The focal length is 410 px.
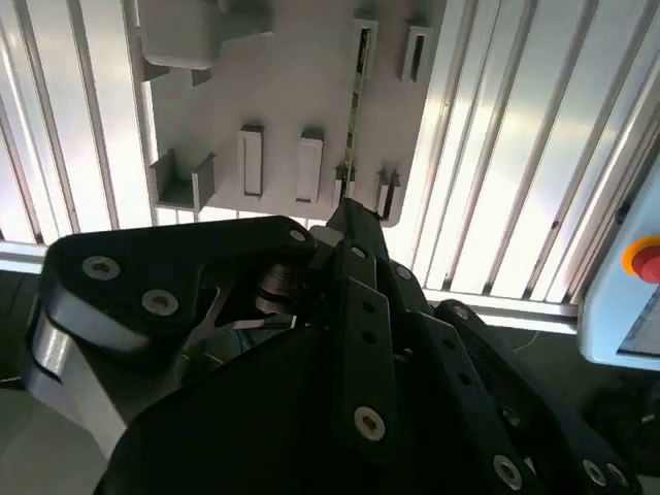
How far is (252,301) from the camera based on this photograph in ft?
0.366

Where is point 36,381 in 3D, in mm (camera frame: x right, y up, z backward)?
(-57, -27, -79)

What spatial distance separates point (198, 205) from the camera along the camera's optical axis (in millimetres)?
312

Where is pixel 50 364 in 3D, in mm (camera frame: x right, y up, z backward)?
(-51, -22, -74)

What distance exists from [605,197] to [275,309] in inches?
13.32

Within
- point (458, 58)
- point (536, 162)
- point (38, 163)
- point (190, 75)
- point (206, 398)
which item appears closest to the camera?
point (206, 398)

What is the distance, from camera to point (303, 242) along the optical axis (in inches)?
4.54

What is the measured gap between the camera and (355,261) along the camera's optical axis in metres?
0.117

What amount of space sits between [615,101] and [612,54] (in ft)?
0.114

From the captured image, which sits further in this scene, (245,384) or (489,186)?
(489,186)

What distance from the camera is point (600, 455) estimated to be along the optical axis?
87mm

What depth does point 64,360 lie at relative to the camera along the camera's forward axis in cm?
7.2

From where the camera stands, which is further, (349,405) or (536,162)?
(536,162)

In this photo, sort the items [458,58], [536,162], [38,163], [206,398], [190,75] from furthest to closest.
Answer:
[38,163] → [536,162] → [458,58] → [190,75] → [206,398]

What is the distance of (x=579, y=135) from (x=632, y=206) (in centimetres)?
7.0

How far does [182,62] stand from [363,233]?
10.5cm

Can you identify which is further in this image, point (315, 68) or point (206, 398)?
point (315, 68)

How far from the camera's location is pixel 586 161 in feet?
1.066

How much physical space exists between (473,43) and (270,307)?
264mm

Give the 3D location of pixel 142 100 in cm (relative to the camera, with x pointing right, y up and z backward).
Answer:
(-14.6, 11.3, -32.0)

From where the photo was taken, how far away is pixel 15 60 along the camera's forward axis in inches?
12.10

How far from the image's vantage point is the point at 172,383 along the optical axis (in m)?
0.073

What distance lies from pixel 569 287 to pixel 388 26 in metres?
0.295
